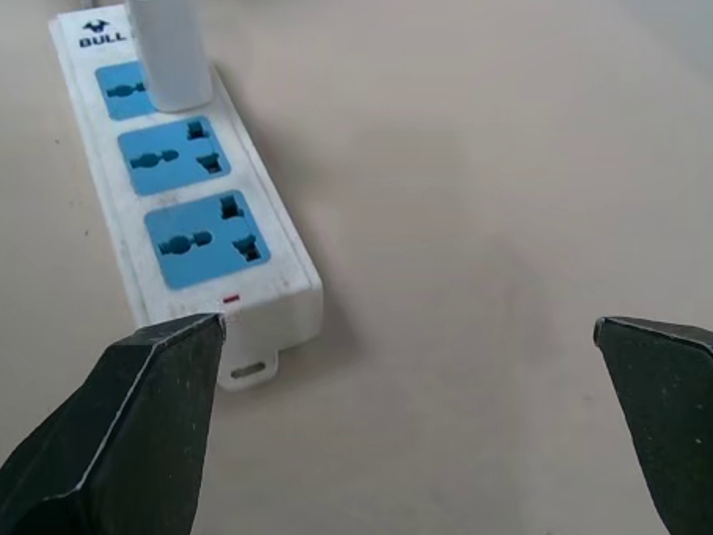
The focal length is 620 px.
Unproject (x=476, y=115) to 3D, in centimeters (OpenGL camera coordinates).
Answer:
(5.6, 7.1, -28.9)

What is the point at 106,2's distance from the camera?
1.034 ft

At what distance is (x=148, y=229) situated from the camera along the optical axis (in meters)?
0.19

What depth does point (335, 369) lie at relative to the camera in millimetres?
205

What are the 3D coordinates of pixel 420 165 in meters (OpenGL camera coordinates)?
(0.027, 0.044, -0.266)

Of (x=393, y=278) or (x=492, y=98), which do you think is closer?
(x=393, y=278)

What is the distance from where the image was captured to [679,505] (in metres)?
0.08

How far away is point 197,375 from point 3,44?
27.1 centimetres

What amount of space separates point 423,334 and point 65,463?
0.17 m

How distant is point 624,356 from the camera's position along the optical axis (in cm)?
9.7

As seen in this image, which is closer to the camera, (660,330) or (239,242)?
(660,330)

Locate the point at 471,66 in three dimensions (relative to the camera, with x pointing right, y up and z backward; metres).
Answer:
(0.058, 0.101, -0.312)

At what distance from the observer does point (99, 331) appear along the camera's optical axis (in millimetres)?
206

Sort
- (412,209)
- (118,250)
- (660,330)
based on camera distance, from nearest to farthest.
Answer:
(660,330), (118,250), (412,209)

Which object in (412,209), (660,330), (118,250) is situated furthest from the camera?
(412,209)

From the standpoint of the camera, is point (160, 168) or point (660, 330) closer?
point (660, 330)

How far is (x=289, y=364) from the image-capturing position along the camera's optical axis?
8.06 inches

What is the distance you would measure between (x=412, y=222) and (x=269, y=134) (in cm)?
7.5

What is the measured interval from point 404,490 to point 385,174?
0.13 meters

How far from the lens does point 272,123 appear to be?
0.27 metres

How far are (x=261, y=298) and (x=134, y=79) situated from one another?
0.11m

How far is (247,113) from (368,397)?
142mm

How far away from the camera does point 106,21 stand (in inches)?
9.93
